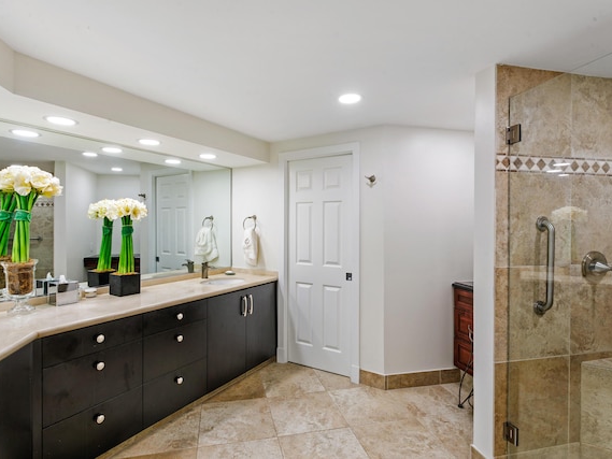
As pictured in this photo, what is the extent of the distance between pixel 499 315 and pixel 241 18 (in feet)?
6.35

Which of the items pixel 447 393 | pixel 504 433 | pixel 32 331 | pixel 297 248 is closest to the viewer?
pixel 32 331

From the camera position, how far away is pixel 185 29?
4.68 ft

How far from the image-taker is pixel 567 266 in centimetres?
183

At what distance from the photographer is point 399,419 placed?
7.78 ft

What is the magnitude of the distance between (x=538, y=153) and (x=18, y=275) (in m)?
2.97

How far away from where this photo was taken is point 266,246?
346 cm

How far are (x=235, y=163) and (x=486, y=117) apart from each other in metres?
2.35

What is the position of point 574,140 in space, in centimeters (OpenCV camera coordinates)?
(146, -48, 183)

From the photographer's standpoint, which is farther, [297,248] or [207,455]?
[297,248]

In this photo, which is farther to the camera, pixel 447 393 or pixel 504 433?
pixel 447 393

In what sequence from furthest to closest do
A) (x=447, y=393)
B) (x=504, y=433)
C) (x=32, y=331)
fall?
(x=447, y=393)
(x=504, y=433)
(x=32, y=331)

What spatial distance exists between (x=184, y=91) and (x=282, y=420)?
2.35 meters

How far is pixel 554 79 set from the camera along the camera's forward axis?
179cm

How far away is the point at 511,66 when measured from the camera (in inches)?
71.9

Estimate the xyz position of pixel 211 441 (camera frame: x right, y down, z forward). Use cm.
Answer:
(-61, 136, 209)

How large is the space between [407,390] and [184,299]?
1.96m

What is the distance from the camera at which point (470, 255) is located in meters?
2.94

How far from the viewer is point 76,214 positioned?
7.73 feet

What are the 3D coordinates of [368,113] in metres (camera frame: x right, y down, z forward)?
(0.47, -0.89, 2.53)

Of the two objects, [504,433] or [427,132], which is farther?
[427,132]

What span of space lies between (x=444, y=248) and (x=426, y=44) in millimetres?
1781

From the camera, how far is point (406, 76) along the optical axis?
192 cm
